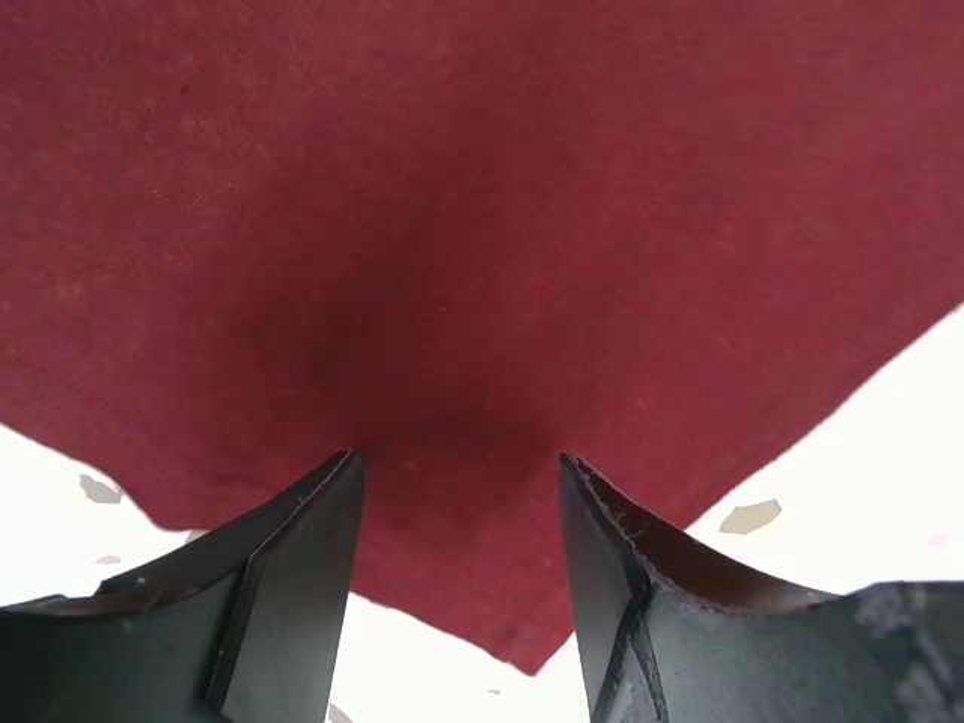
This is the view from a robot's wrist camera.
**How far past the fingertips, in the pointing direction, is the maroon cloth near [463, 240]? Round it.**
3 cm

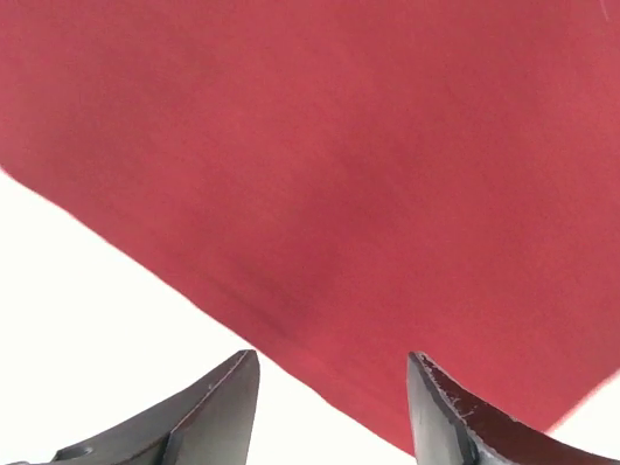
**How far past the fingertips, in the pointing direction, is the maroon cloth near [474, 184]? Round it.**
10 cm

